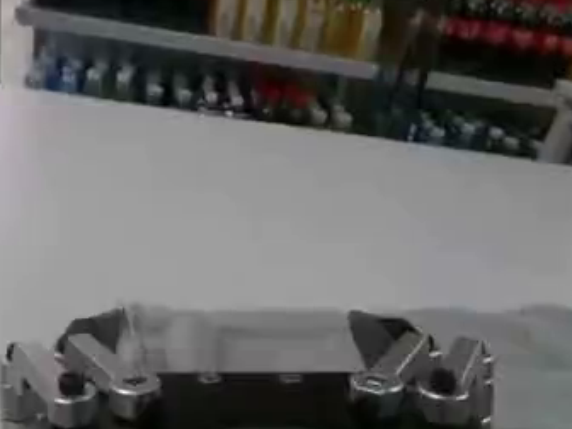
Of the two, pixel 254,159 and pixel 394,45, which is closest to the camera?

pixel 254,159

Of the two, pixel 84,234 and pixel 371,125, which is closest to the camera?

pixel 84,234

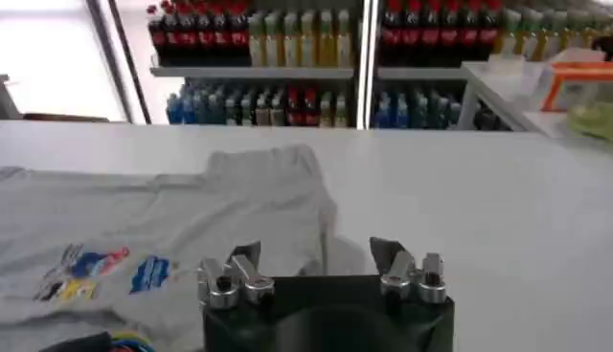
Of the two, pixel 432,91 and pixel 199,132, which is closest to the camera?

pixel 199,132

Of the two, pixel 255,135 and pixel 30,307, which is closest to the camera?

pixel 30,307

